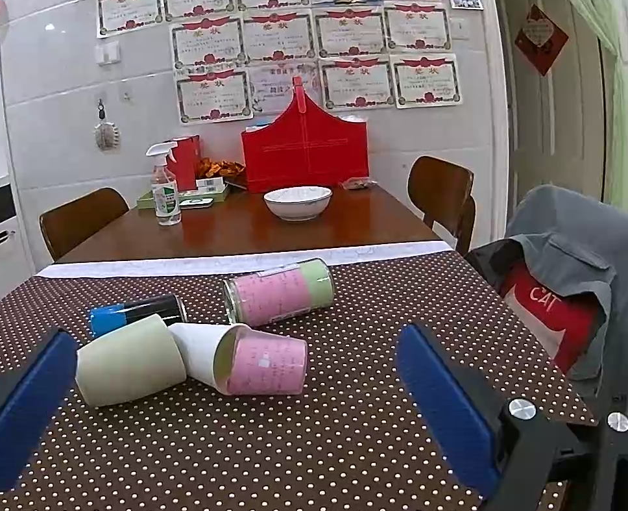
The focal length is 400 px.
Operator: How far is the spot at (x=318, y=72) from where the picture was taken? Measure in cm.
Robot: 136.9 centimetres
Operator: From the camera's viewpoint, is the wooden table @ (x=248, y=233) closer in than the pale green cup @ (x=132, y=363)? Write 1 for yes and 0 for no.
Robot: 0
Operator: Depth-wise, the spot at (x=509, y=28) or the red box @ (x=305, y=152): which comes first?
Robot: the red box @ (x=305, y=152)
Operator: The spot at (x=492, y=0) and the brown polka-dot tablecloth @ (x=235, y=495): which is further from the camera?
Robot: the spot at (x=492, y=0)
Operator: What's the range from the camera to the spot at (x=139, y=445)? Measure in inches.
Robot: 12.3 inches
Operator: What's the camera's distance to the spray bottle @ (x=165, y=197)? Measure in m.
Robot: 0.980 metres
